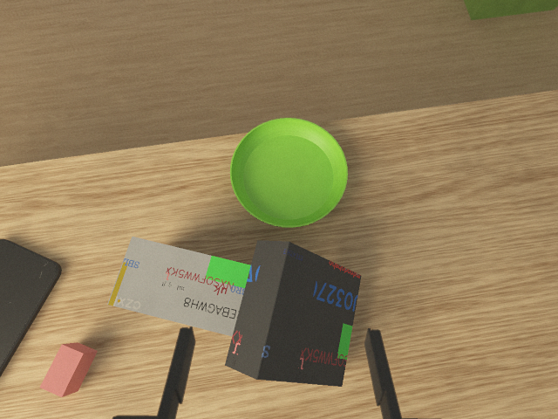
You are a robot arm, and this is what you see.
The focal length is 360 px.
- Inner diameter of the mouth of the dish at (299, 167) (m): 0.118
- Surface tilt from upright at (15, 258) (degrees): 90
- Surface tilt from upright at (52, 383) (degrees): 90
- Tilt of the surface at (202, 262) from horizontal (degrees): 0
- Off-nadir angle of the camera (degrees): 17
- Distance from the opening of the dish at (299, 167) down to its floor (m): 0.016
